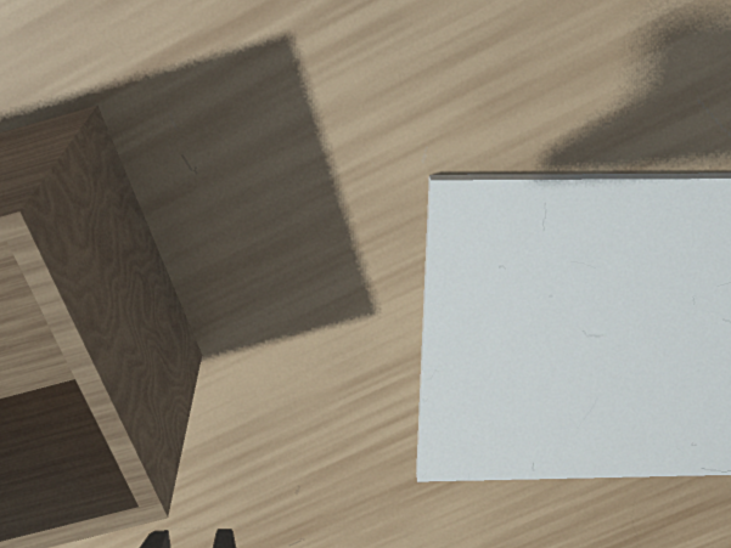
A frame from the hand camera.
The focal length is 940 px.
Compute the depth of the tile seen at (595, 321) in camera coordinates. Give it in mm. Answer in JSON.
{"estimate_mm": 237}
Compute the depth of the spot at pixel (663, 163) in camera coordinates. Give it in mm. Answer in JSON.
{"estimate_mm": 223}
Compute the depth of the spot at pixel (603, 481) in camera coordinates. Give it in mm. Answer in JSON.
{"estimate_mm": 266}
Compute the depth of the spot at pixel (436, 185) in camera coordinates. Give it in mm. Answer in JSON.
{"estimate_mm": 219}
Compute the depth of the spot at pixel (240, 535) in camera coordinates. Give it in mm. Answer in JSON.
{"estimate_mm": 268}
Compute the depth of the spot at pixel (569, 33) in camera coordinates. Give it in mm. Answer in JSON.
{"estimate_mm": 208}
